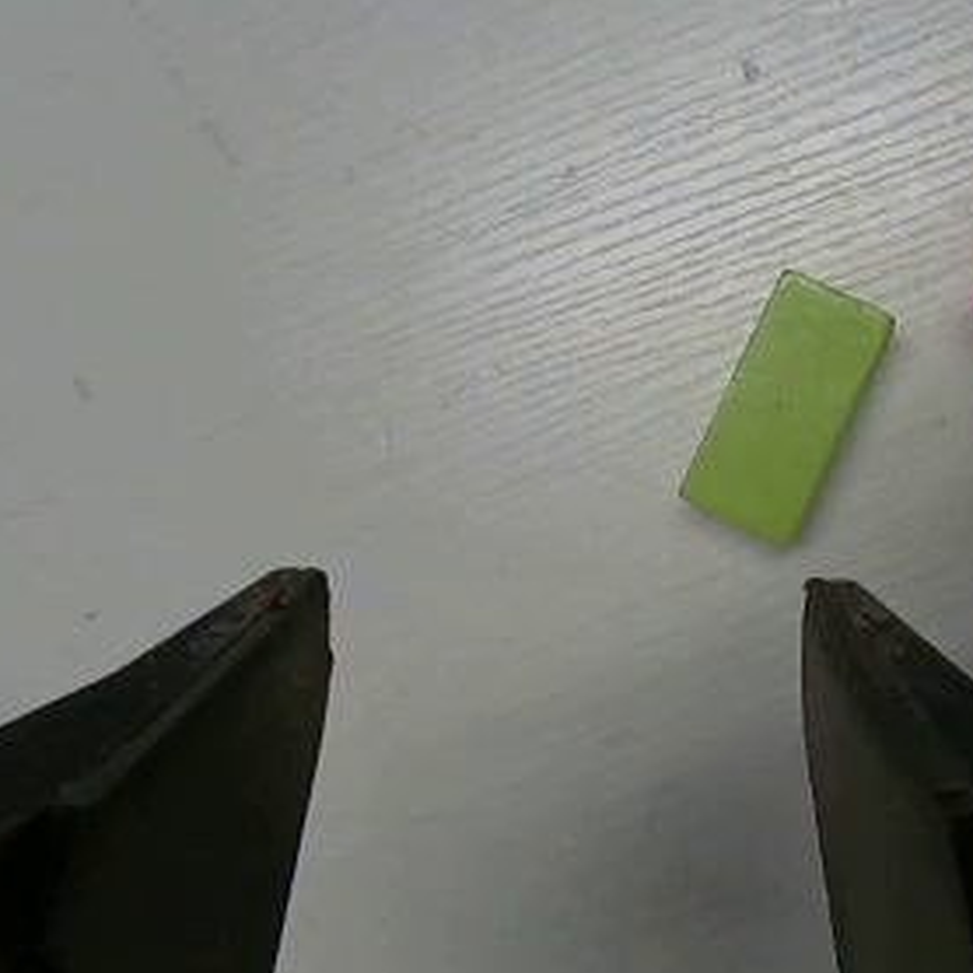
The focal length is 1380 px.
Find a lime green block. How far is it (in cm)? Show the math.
Pixel: (817, 344)
Opposite edges: (732, 524), (840, 296)
Span in the image = sqrt((840 - 732)^2 + (524 - 296)^2) = 252 px
Real span: about 4.9 cm
Distance from the camera = focal length * real span / span in the image = 1380 * 4.9 / 252 = 26.8 cm
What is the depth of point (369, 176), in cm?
30.5
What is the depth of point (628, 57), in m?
0.297
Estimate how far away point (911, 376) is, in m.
0.289
